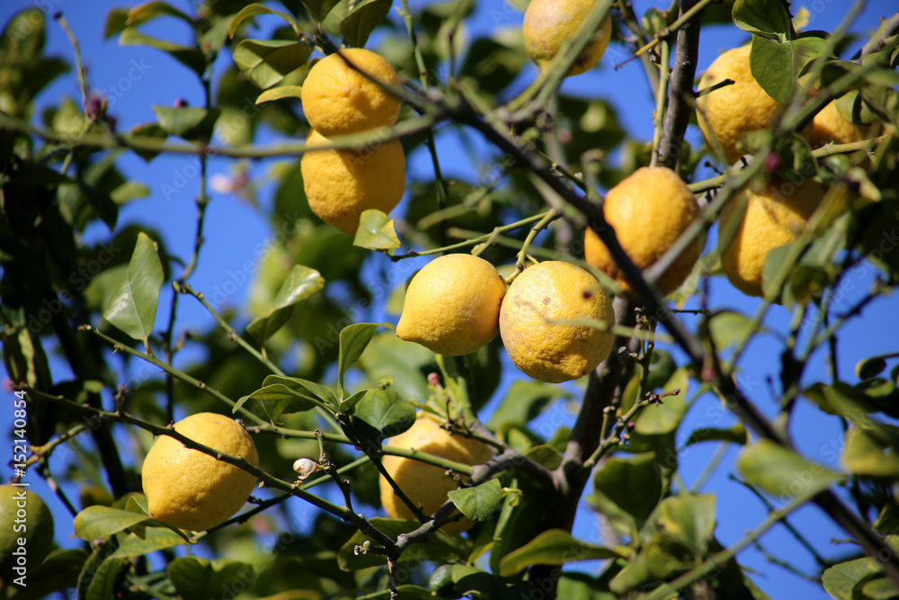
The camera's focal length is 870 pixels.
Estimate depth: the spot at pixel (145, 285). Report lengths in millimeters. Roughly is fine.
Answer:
637
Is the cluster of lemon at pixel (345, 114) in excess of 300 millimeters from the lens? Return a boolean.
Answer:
True
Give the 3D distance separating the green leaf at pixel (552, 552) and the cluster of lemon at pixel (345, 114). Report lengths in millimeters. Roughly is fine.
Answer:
316
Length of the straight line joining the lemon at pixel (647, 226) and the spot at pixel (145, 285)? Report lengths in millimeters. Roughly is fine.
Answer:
376
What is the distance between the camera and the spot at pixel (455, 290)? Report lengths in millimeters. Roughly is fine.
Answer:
539
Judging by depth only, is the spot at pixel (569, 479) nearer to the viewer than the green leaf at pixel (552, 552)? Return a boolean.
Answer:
False
